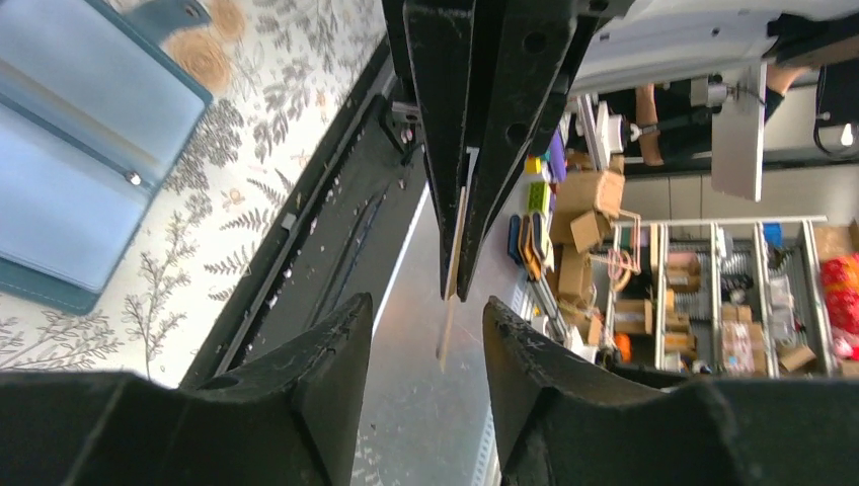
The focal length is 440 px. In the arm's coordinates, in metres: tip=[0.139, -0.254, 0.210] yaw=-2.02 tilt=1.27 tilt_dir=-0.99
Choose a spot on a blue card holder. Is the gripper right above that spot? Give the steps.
Blue card holder: pixel (102, 105)
Spot straight below the gripper: (132, 293)
Offset right in the image ~ -0.026 m
Offset up in the image ~ 0.101 m
Image right, in the arm's axes = (cos(yaw), sin(yaw)) = (cos(-2.02), sin(-2.02)) = (-0.434, -0.901)
Image up, in the arm's axes = (-sin(yaw), cos(yaw)) = (0.901, -0.434)
Move = offset right * image right + offset up * image up = -0.026 * (-0.434, -0.901) + 0.101 * (0.901, -0.434) = (0.102, -0.020) m
Goal = tip + move = (0.139, -0.254) + (0.102, -0.020) = (0.241, -0.274) m
Length of the move = sqrt(0.102**2 + (-0.020)**2) = 0.104 m
Lined up (within 0.02 m)? 0.104 >= 0.02, so no
